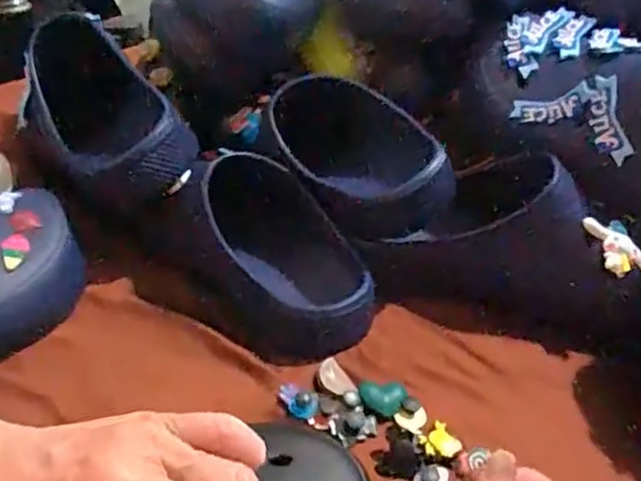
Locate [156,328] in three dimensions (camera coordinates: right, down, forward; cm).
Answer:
(-11.7, 6.3, 46.7)

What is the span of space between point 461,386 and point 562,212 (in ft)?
0.48

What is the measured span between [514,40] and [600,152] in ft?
0.40

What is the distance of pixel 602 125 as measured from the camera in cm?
47.6

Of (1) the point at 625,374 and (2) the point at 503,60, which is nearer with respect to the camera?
(1) the point at 625,374

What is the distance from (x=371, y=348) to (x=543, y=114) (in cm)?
22.3

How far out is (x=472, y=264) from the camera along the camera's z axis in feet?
1.62

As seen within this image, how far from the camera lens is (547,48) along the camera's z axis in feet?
1.72

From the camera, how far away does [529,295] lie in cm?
48.7

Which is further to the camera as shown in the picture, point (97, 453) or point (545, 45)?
point (545, 45)

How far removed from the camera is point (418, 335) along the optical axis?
480 millimetres

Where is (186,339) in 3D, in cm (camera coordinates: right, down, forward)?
(-9.5, 7.0, 46.5)

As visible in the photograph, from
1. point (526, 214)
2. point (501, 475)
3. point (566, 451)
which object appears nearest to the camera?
point (501, 475)

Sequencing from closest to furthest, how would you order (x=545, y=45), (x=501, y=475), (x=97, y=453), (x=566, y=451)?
(x=97, y=453) < (x=501, y=475) < (x=566, y=451) < (x=545, y=45)

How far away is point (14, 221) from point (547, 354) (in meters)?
0.40

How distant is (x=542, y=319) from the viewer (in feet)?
1.59

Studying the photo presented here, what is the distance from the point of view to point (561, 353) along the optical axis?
479 millimetres

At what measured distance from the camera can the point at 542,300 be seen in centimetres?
48.4

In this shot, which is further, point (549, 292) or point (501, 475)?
point (549, 292)

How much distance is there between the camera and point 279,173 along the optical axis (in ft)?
1.62

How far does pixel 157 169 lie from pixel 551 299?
0.31m

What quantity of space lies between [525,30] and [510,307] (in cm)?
22.8

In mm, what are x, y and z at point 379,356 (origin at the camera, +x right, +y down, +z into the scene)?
(42, 82, 465)
